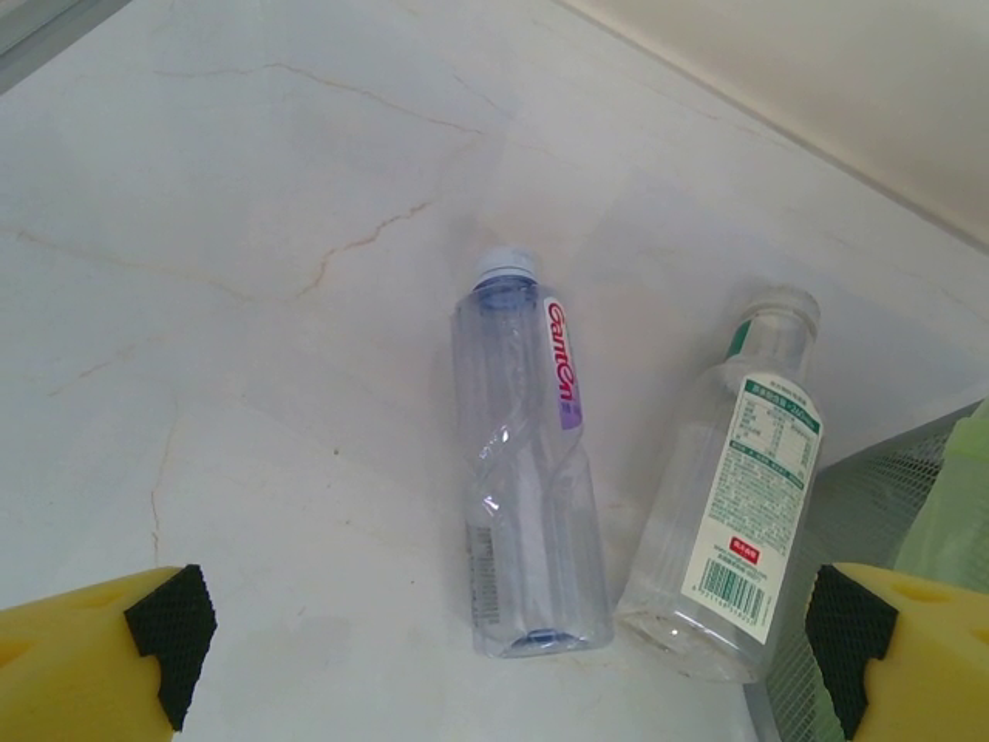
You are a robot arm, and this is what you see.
After mirroring the image left-to-right, would the purple-labelled bottle located at (526, 495) sit to the right or left of the green-and-white-labelled bottle located at (742, 510)? right
Does nudging the green-and-white-labelled bottle located at (742, 510) toward the left edge of the picture mean closing in on the purple-labelled bottle located at (526, 495) sideways? yes
